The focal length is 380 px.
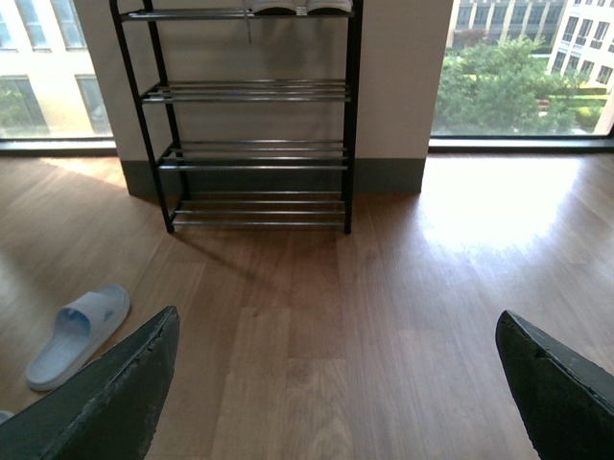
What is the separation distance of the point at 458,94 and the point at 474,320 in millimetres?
1037

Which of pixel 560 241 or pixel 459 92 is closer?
pixel 560 241

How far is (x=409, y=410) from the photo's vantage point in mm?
630

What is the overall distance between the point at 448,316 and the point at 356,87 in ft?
1.834

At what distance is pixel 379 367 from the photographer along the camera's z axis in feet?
2.300

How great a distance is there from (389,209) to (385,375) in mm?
627

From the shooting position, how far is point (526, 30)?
4.471 feet

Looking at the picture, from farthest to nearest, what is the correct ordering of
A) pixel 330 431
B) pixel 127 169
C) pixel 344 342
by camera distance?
pixel 127 169 → pixel 344 342 → pixel 330 431

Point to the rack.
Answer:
[251, 124]

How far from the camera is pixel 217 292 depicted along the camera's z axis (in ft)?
2.868

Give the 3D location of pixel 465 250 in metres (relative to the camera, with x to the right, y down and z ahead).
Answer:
(0.418, 0.042, 1.004)

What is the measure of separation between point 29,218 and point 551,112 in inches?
75.19

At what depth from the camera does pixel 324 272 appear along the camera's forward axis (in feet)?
3.061

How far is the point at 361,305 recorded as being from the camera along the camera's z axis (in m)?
0.838

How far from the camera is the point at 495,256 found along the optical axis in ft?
3.217

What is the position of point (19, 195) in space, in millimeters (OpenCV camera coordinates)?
(-1000, -138, 1315)

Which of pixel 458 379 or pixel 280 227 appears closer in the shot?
pixel 458 379

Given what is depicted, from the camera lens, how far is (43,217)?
46.46 inches
